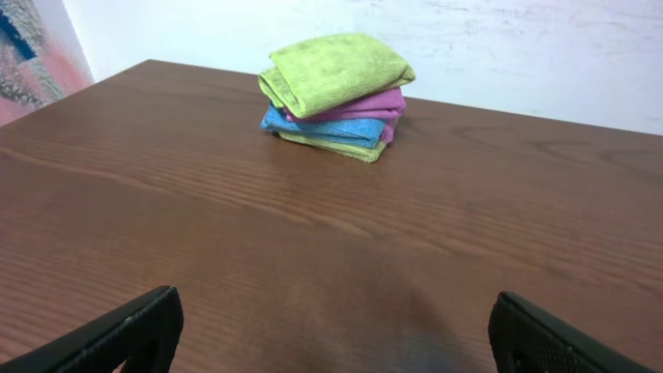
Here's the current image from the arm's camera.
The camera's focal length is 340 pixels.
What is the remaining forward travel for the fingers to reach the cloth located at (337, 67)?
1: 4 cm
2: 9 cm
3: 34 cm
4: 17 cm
3
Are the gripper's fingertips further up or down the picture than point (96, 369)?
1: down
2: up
2
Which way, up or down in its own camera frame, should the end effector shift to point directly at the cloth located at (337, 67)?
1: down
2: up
2
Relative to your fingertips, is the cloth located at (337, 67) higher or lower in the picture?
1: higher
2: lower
1
